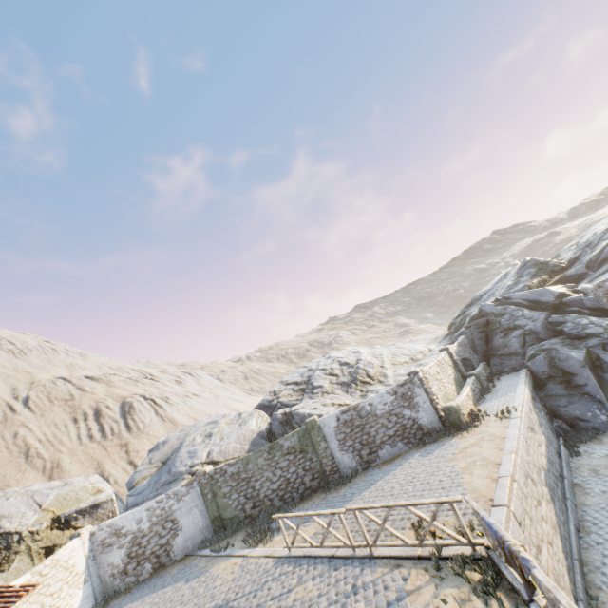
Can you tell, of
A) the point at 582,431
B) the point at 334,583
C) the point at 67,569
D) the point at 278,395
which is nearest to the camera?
the point at 334,583

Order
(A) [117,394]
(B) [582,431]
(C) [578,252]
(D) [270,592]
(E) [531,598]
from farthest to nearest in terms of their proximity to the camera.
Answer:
(A) [117,394], (C) [578,252], (B) [582,431], (D) [270,592], (E) [531,598]

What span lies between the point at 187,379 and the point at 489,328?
2880 inches

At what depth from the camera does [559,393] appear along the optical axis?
1662cm

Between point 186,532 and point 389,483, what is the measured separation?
1052 centimetres

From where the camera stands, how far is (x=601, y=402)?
15367 mm

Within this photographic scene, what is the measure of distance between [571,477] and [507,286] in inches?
644

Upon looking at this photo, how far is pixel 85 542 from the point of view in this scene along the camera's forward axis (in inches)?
562

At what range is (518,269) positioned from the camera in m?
26.7

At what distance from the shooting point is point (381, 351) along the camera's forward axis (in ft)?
97.2

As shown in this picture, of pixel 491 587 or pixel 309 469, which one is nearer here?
pixel 491 587

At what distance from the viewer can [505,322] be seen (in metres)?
20.4

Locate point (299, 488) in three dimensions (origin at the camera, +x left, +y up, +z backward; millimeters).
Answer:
(212, -9184, -15109)

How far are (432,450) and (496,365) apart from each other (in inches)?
453

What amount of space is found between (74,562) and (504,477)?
58.9ft

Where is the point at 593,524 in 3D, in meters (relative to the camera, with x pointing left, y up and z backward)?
(-9.80, -7.48, -10.30)

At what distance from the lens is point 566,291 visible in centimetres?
1998

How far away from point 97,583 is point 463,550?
54.1 ft

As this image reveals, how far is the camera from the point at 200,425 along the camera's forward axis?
76.7 ft

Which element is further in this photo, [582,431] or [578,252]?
[578,252]

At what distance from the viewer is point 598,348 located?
16.3 meters

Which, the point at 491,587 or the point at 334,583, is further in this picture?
the point at 334,583

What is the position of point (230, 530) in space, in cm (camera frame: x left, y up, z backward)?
(360, -1107, -1485)
